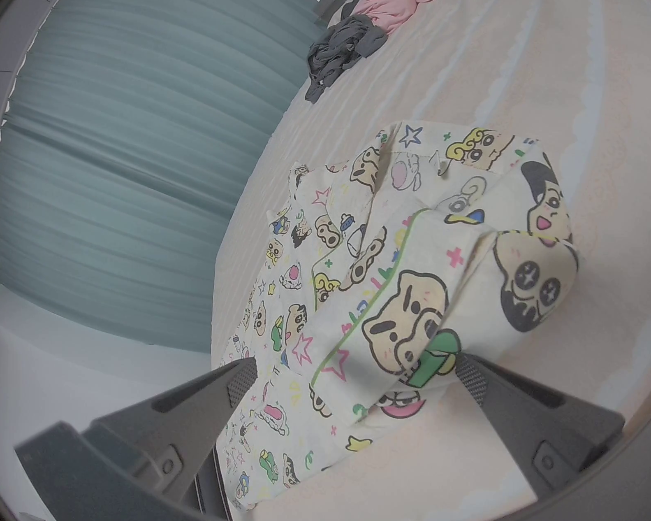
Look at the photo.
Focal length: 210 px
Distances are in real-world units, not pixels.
> How far are point x=239, y=271 and point x=260, y=125 from each other?
1232 mm
> Camera distance of point x=482, y=255?
71 mm
> Between point x=520, y=140 and point x=260, y=125, how much farther out is the latter?
1245 mm
> Point x=276, y=347 is further than point x=368, y=200 by how much?
81 mm
> From this vantage point, how far off is point x=239, y=271?
607 mm
> Is point x=360, y=81 nearer than 200 mm to the camera or not?
nope
> Calculate the distance from point x=368, y=200 to point x=482, y=255.
136 mm
